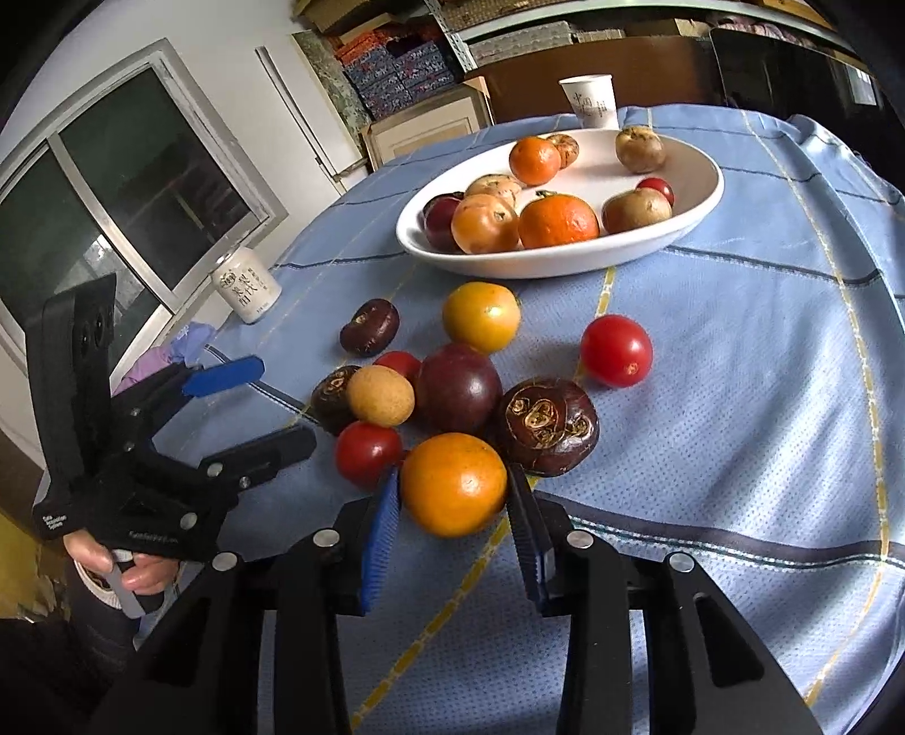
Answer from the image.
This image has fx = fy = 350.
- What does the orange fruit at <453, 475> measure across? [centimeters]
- 3.4 cm wide.
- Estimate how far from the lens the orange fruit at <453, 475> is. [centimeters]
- 10.4 cm or so.
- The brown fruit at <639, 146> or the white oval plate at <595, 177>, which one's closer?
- That would be the brown fruit.
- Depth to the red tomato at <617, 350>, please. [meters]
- That's 0.123 m.
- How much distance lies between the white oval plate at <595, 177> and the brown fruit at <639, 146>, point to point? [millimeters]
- My estimate is 55 mm.
